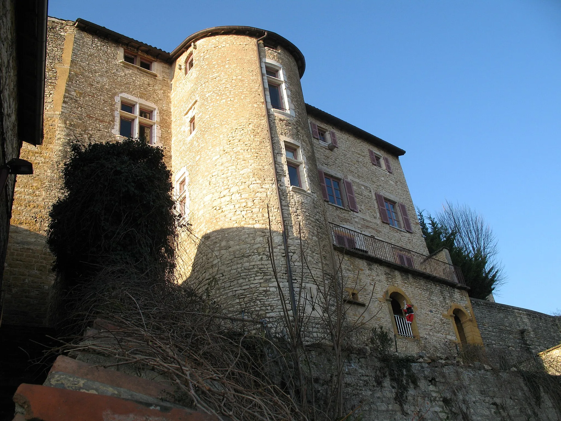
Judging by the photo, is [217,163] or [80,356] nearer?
[80,356]

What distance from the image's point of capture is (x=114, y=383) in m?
4.49

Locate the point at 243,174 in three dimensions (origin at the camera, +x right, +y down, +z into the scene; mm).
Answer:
(-893, -860, 11547)

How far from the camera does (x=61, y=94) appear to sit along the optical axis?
45.8 ft

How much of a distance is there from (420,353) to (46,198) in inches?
375

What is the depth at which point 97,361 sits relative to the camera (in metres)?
4.89

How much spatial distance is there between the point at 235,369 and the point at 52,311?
6520mm

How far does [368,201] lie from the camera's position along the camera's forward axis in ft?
56.6

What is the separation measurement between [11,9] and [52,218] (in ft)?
13.0

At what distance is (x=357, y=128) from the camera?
1898 cm

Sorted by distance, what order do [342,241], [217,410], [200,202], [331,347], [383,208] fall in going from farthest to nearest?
[383,208] → [342,241] → [200,202] → [331,347] → [217,410]

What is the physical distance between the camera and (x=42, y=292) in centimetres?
1102

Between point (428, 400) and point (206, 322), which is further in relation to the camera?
point (428, 400)

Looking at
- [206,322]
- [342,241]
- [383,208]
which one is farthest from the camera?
[383,208]

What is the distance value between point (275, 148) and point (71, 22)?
881 cm

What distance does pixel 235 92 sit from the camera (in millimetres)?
12977

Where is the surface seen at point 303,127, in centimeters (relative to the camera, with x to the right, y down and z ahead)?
(63, -231, 1341)

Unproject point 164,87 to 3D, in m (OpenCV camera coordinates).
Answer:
(-3.92, -4.17, 16.38)

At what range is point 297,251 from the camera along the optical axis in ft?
34.8

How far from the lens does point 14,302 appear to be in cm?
1058

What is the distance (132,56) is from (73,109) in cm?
364

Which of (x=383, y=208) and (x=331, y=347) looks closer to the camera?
(x=331, y=347)

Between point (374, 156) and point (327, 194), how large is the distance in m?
4.30
